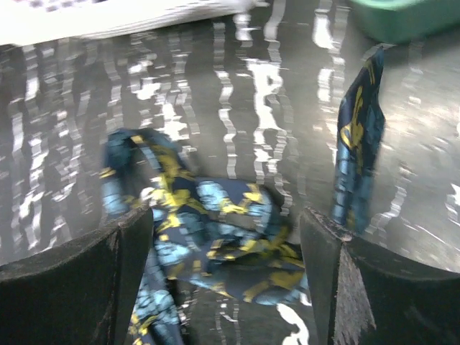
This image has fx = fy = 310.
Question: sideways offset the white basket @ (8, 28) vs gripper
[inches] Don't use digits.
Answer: Seven inches left

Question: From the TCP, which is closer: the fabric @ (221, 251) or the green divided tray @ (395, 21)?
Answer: The fabric

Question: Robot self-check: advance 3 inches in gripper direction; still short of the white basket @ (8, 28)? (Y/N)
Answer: Y

